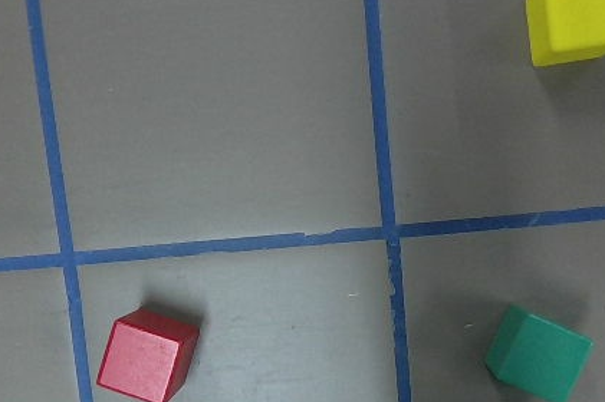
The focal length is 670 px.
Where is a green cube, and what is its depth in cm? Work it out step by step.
Pixel: (535, 356)
Edges: (495, 337), (579, 374)
Size in the image = sqrt((579 - 495)^2 + (374 - 337)^2) = 92 px
Physical size ≈ 6.0 cm
Depth = focal length * physical size / size in the image = 670 * 6.0 / 92 = 43.7 cm
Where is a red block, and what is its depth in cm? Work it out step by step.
Pixel: (151, 346)
Edges: (134, 397), (161, 317)
Size in the image = sqrt((161 - 134)^2 + (397 - 317)^2) = 84 px
Physical size ≈ 5.9 cm
Depth = focal length * physical size / size in the image = 670 * 5.9 / 84 = 47.1 cm
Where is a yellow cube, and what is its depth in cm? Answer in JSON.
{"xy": [576, 6], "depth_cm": 41.3}
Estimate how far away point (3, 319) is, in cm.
49.6
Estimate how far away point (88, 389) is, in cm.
50.5
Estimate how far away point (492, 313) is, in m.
0.49
